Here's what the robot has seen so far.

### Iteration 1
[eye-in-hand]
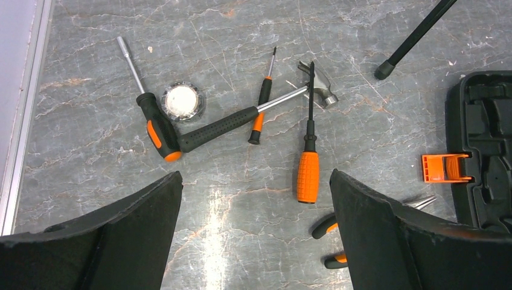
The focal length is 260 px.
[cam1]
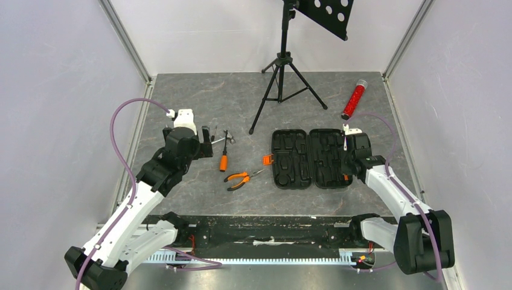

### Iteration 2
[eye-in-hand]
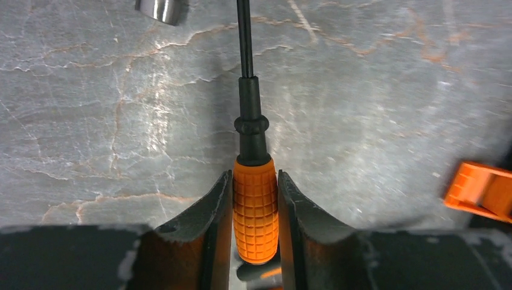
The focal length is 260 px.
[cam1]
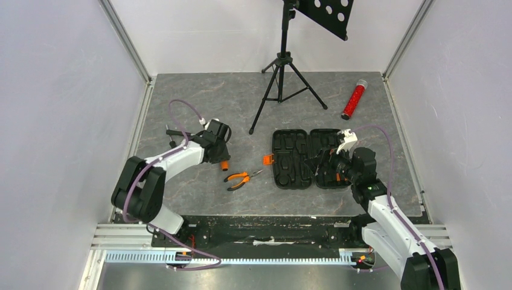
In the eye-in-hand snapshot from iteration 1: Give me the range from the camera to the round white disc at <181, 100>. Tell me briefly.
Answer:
341 millimeters.
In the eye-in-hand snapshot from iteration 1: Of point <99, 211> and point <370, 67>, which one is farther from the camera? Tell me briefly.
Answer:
Point <370, 67> sits farther back.
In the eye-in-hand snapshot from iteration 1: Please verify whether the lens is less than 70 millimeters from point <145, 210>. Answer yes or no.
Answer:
no
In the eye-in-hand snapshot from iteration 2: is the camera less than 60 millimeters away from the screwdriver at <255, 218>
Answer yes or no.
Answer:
no
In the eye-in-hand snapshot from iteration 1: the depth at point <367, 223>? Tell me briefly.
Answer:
It's about 100 millimeters away.
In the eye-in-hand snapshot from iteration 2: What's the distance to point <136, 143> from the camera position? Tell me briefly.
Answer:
Its depth is about 151 millimeters.
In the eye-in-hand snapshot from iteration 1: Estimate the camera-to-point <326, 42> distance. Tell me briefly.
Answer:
Close to 378 millimeters.
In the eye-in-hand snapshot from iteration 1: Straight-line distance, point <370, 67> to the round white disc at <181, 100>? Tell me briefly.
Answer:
Best guess: 267 millimeters.
